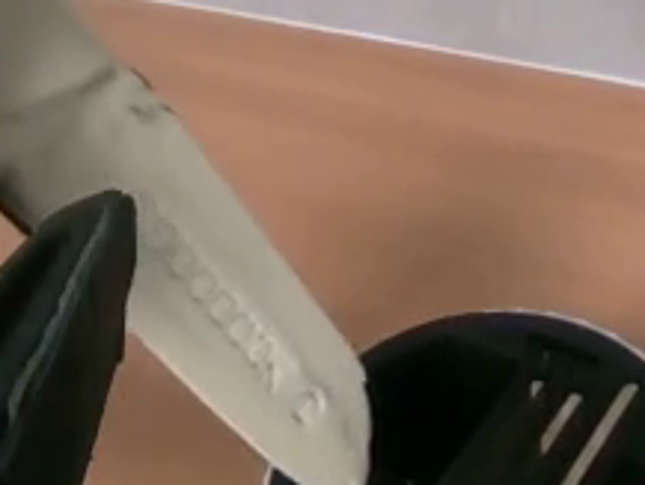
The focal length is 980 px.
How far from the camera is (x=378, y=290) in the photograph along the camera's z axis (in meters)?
0.687

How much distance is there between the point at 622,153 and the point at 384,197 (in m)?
0.189

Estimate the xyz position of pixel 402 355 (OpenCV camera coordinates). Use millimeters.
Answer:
(30, 42, 358)

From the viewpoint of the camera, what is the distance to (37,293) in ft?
0.335

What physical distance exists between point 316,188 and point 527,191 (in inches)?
6.97

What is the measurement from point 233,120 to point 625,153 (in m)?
0.376

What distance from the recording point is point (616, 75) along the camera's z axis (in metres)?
0.792

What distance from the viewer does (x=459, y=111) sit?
0.828 m

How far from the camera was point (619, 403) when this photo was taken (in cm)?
31.5

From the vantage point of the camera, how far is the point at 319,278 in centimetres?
71.2

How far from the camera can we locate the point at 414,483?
0.326m

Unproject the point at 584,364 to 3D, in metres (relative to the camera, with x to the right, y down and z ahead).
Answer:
(0.092, 0.043, 0.332)

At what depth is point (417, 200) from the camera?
0.753m

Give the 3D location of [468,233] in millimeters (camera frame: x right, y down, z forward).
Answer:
(107, -7, 705)

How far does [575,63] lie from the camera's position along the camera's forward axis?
2.668ft
